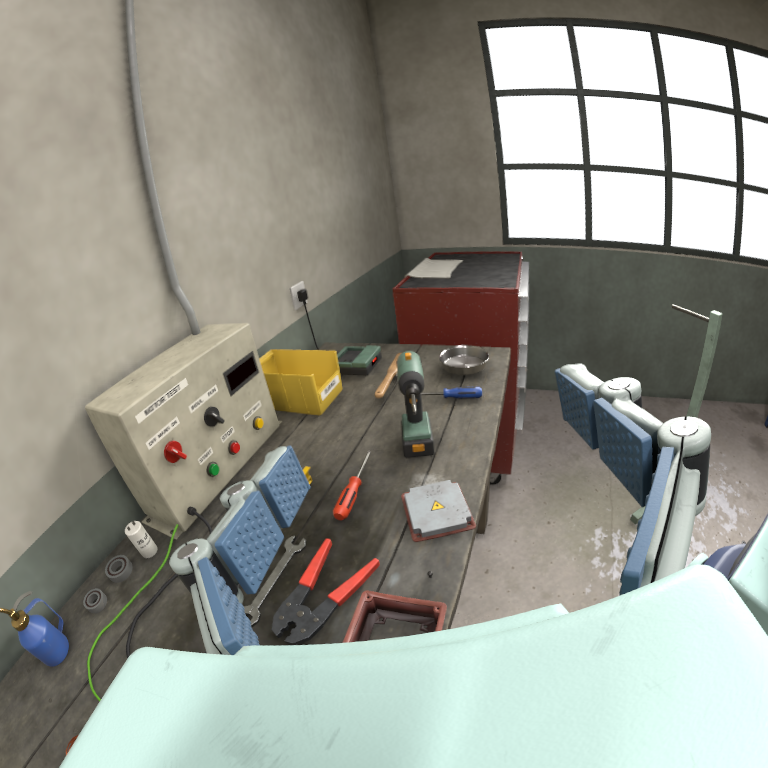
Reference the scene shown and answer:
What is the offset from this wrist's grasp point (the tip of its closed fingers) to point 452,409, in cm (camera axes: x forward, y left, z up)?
(84.0, -15.9, -4.2)

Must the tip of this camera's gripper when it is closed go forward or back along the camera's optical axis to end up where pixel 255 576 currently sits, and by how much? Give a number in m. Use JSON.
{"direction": "back", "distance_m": 0.045}

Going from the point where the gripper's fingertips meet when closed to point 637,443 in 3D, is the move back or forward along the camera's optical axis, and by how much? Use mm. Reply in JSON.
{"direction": "back", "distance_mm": 75}

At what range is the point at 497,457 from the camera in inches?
64.99

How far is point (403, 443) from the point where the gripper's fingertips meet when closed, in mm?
672

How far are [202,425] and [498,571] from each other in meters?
1.218

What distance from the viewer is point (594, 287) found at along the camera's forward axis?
2.019 meters

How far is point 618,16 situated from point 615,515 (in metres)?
2.561

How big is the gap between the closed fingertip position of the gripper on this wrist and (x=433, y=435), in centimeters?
75.5

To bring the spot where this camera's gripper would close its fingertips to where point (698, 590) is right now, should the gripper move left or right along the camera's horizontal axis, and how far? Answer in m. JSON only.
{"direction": "right", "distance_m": 0.018}

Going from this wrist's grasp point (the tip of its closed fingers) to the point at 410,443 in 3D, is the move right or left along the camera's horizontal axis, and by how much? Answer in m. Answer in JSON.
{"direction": "right", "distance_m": 0.038}

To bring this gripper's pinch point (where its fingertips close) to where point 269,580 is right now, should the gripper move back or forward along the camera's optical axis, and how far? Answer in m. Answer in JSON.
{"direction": "forward", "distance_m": 0.428}

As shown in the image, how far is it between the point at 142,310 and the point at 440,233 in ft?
6.007

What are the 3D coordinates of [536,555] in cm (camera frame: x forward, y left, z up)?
(140.6, -61.6, -69.2)

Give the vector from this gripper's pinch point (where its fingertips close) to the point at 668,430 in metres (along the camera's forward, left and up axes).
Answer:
(-0.081, -0.058, 0.012)

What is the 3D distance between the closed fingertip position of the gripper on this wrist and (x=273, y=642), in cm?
52.8

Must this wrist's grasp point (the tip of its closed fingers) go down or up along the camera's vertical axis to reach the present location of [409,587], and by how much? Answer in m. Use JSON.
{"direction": "down", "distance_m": 0.298}

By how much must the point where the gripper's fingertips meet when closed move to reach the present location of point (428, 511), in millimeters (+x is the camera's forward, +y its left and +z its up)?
(516, -62, -206)

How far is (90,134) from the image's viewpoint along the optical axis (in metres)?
0.539

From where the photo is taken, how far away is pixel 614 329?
208.9 cm
